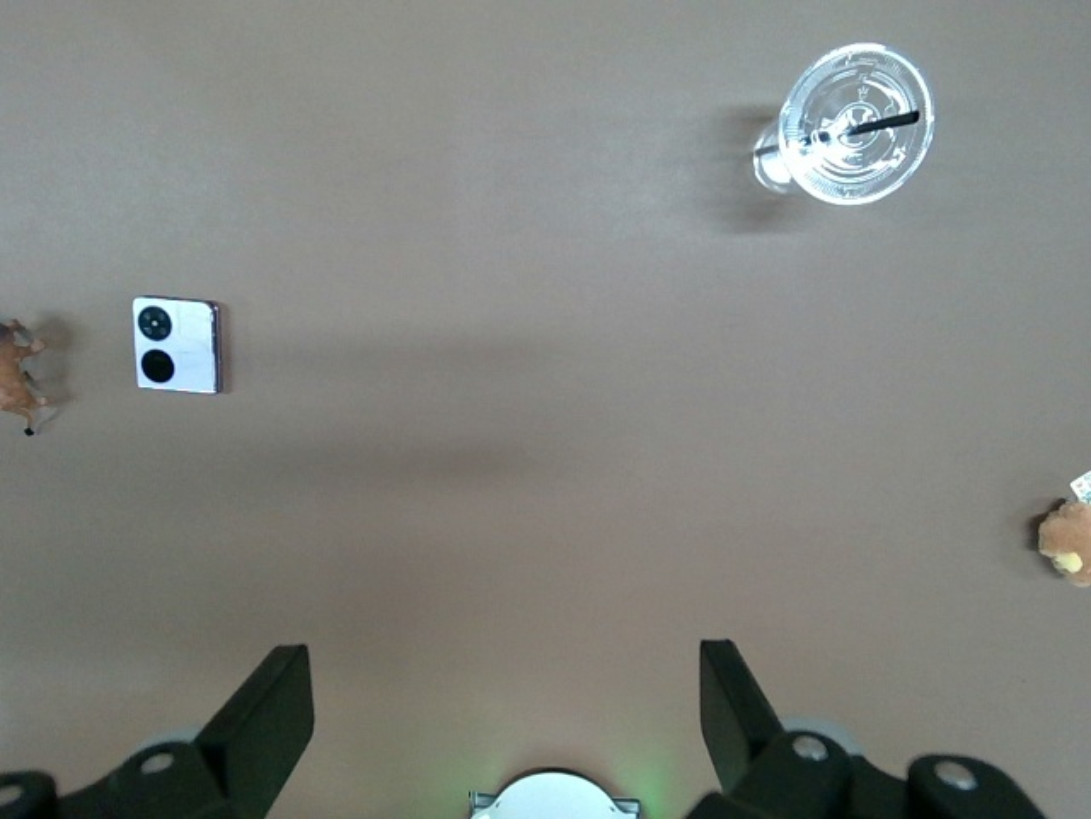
- How broad is the phone at (176,331) in metres? Round it.
- Roughly 0.08m.
